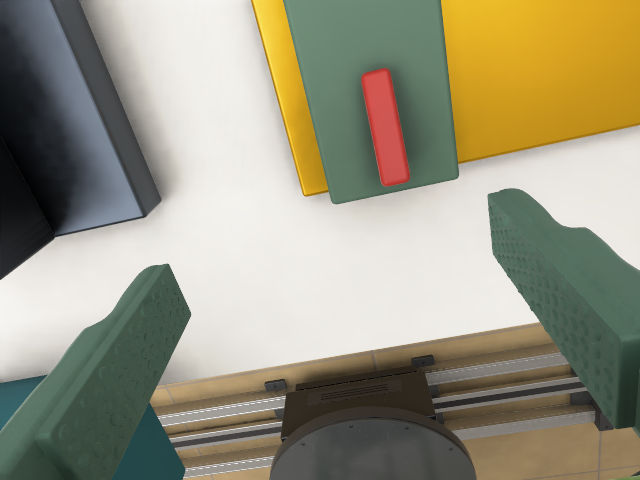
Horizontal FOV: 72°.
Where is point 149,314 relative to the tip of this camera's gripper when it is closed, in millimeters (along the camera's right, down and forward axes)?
(-53, 16, -16)

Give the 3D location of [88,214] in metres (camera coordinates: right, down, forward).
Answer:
(-0.105, -0.012, 0.201)

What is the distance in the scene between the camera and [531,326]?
114.1 cm

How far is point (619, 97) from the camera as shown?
0.182 meters

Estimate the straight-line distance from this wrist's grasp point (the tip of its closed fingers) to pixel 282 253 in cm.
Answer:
8.8

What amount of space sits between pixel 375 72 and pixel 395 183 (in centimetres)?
3.7

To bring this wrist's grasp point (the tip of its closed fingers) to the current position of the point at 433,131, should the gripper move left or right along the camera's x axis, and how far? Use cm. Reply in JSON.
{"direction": "right", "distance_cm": 3.8}

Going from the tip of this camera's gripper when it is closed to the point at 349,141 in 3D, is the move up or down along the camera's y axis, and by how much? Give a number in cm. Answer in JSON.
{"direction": "up", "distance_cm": 4.2}

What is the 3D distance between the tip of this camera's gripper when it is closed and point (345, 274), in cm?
9.2

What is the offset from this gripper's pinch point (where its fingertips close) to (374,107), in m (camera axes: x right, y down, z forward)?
(0.016, -0.051, 0.002)

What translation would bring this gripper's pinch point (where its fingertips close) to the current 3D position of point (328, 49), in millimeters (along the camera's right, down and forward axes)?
(0, -70, 3)

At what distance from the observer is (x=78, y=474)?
0.091m

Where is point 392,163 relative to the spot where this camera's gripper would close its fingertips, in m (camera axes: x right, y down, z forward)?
(0.022, -0.032, 0.003)

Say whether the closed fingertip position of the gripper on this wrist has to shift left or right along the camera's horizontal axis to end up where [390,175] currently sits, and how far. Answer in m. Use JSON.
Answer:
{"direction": "right", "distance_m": 0.021}

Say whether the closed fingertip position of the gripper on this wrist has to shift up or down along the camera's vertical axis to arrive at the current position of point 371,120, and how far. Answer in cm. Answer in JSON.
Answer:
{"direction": "up", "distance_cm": 4.7}

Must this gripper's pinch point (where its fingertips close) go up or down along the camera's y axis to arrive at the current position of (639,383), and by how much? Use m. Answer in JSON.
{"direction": "down", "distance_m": 0.018}

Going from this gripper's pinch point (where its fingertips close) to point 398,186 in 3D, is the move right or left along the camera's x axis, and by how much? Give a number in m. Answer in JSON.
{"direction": "right", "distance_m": 0.027}

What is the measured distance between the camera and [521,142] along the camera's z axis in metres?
0.191

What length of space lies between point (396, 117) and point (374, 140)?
0.41 inches
